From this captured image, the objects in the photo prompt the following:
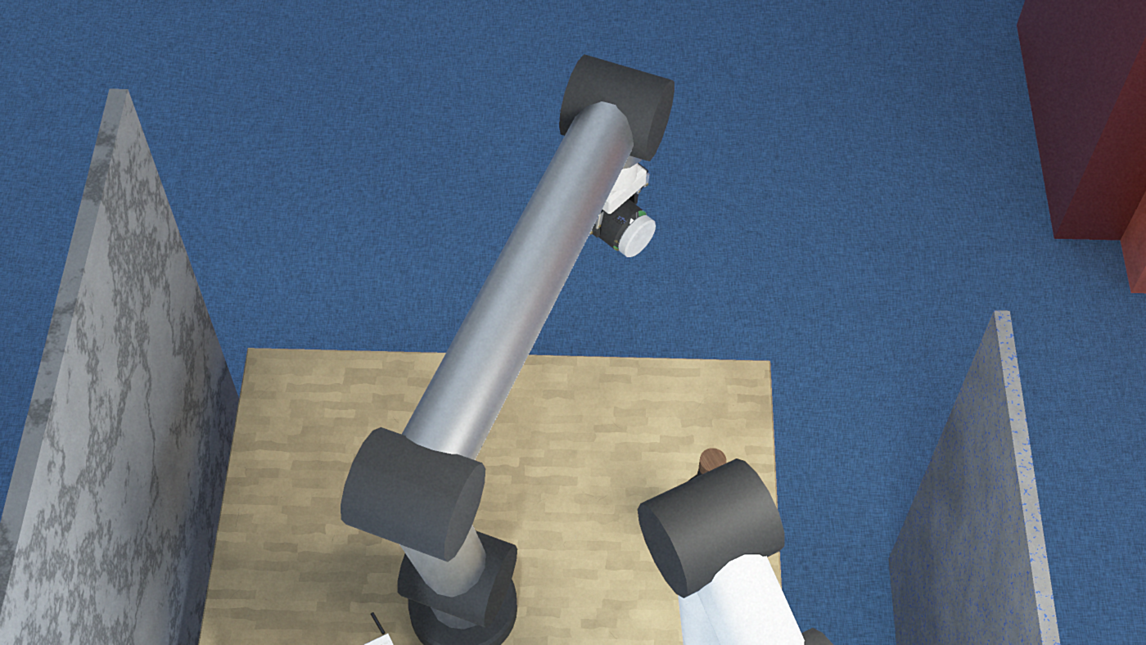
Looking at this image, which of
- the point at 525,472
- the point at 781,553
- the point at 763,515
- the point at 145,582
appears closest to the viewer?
the point at 763,515

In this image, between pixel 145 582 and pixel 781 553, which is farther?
pixel 781 553

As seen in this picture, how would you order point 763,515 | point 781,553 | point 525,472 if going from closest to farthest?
point 763,515 < point 525,472 < point 781,553

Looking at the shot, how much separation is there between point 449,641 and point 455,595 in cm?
11.6

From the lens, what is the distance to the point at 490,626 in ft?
5.981

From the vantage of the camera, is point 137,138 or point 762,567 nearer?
point 762,567

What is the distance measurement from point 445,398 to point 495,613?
0.384 metres

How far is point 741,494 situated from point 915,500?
1084mm

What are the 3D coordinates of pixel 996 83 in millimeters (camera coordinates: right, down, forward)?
(882, -497, 3197)

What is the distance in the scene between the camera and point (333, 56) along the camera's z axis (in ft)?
10.606

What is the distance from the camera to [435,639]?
5.951ft

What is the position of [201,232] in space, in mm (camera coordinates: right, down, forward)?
(-721, -174, 2984)

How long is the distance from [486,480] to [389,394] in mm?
184

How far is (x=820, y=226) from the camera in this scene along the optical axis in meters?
2.997

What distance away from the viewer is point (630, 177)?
188.4 cm

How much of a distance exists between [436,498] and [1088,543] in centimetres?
158.7

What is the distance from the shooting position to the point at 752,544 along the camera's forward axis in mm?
1404

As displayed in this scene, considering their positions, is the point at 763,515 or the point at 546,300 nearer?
the point at 763,515

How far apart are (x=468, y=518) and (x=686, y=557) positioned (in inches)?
9.17

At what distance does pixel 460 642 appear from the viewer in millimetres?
1812

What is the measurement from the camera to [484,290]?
1601 millimetres

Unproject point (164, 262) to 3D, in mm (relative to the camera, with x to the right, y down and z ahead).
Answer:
(-481, -71, 1813)

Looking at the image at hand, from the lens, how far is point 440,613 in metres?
1.801
